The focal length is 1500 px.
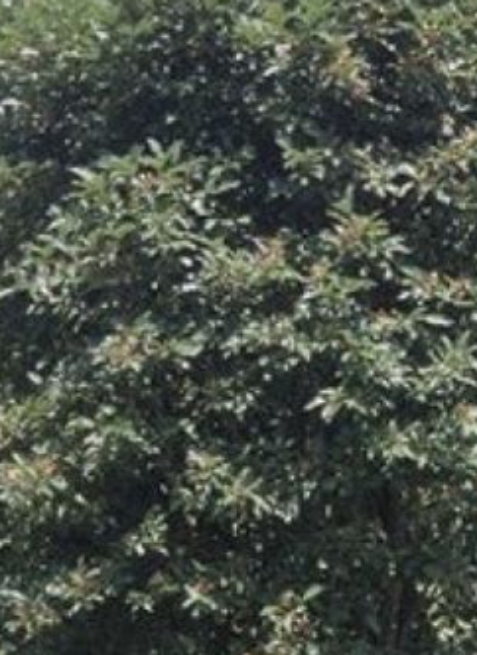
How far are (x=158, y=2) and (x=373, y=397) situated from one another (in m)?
1.40

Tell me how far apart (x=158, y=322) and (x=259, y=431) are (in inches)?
17.4

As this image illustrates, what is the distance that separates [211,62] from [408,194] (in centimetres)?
74

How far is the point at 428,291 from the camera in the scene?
4.33 m

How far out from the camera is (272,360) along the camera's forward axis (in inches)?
168

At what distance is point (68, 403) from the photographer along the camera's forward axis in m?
4.38

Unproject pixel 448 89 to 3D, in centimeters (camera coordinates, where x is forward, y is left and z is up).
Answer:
(455, -64, 72)

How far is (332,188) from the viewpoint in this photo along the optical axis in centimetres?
449

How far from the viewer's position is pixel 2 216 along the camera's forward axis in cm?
480

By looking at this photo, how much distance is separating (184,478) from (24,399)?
580mm

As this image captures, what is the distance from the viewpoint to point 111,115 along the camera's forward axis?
15.5 ft

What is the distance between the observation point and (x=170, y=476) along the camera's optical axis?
4375 mm

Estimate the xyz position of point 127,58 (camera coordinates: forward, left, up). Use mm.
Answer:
(4661, 341, 827)

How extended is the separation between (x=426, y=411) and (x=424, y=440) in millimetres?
140

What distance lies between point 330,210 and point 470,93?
0.60 meters

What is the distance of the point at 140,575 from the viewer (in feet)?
14.6

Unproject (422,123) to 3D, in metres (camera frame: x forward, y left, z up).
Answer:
(4.59, -0.56, 0.62)

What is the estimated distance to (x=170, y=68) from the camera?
4.71 metres
